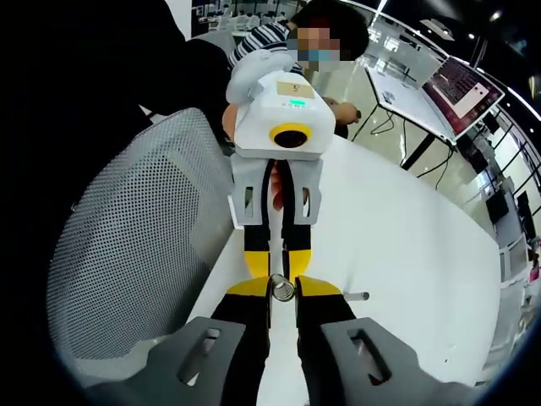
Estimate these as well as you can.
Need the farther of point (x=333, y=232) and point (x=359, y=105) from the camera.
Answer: point (x=359, y=105)
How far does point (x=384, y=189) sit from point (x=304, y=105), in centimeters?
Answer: 34 cm
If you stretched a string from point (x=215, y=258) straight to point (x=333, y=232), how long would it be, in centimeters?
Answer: 20 cm
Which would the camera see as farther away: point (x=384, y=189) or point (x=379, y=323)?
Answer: point (x=384, y=189)
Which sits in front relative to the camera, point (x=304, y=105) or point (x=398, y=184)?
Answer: point (x=304, y=105)
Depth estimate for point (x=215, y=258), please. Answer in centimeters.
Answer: 27 cm
